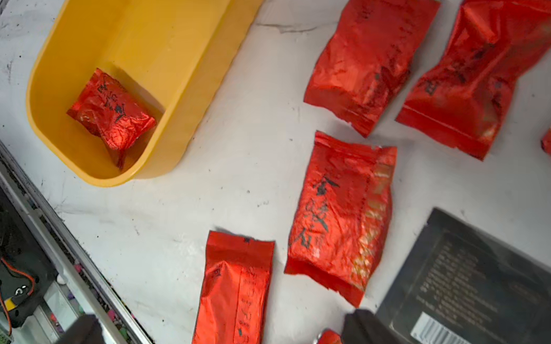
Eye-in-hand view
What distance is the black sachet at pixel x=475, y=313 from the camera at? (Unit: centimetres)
24.3

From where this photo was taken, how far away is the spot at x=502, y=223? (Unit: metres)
0.246

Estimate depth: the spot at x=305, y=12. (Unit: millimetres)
292

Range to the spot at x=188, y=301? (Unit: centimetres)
30.1

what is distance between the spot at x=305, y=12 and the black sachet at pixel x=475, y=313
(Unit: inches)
8.9

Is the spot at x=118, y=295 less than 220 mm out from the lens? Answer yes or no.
No.

